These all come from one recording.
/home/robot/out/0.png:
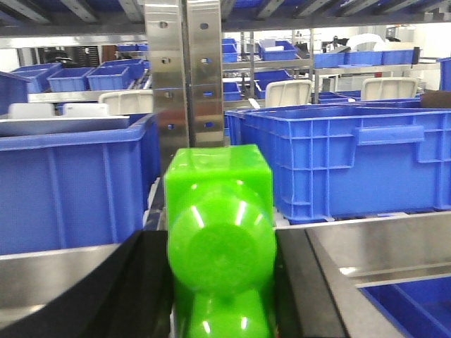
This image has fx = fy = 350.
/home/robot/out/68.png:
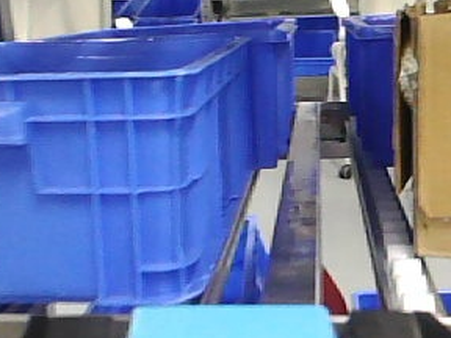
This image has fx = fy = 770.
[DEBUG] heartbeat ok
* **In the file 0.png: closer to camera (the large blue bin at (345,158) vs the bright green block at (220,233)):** bright green block
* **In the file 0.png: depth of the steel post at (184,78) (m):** 0.504
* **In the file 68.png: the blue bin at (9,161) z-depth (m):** 0.519
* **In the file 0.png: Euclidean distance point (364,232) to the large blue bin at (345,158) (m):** 0.113
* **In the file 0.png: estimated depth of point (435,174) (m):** 0.552
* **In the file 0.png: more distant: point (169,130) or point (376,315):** point (169,130)
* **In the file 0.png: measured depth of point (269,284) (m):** 0.094
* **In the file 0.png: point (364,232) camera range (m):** 0.476
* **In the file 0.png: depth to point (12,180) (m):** 0.413
